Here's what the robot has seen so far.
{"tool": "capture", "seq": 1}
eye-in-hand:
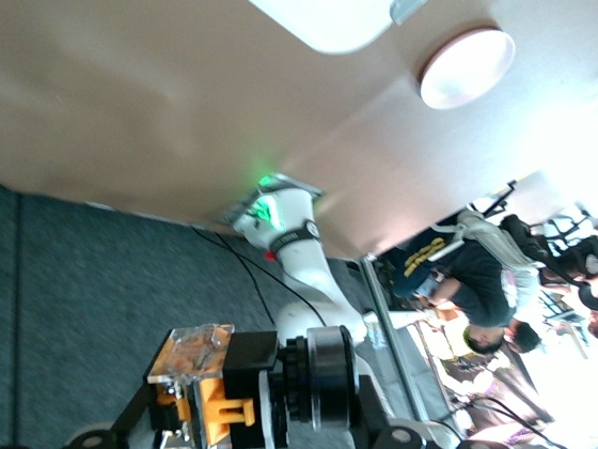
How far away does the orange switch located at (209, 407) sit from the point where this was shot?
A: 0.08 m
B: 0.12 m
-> B
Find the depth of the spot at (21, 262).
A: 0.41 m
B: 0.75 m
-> B
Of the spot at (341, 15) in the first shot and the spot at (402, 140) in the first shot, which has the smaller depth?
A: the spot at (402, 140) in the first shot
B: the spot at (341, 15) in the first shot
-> B
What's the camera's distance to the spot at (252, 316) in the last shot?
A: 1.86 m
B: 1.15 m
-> B
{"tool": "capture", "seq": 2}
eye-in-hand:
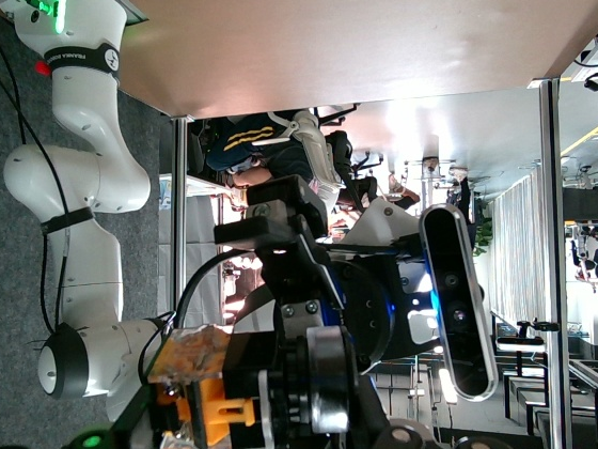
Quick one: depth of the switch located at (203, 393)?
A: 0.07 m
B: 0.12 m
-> B
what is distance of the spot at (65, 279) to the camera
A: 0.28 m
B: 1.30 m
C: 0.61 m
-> C
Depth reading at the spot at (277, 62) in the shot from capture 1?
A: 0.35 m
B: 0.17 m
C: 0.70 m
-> C
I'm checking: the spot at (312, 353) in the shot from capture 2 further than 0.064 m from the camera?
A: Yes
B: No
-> A
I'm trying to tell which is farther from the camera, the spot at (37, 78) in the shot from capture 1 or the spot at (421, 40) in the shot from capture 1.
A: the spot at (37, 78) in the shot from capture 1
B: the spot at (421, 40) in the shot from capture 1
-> B
